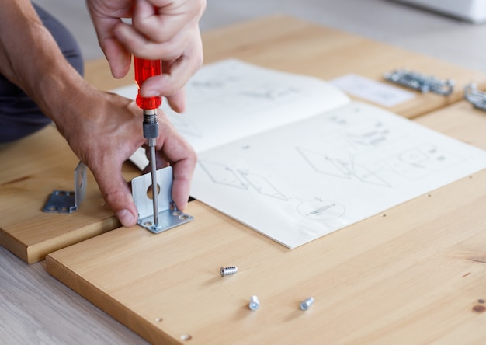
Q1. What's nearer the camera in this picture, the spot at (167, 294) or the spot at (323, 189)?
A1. Should be the spot at (167, 294).

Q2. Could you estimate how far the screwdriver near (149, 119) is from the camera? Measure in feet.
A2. The depth is 3.9 feet.

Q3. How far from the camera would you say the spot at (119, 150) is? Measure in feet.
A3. Maybe 4.2 feet.

